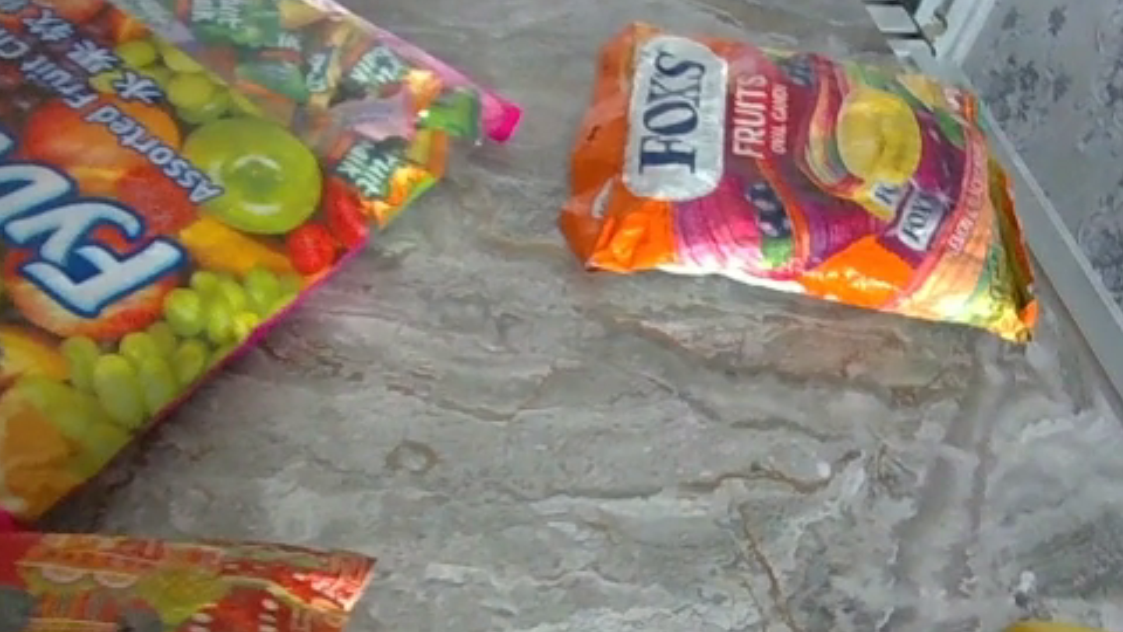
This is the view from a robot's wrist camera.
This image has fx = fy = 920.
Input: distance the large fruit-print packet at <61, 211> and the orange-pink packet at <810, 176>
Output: Around 23.4 centimeters
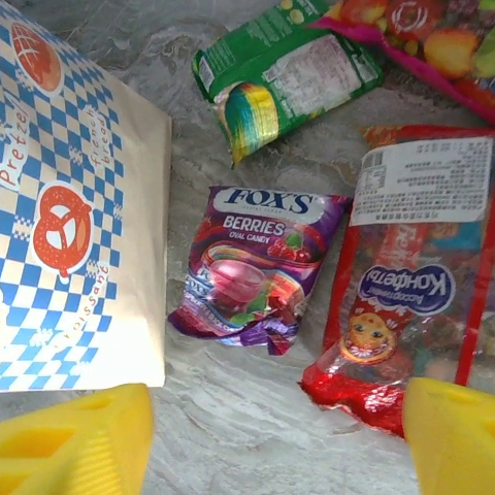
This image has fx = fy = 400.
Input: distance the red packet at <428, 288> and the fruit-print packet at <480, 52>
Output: Around 17.1 centimeters
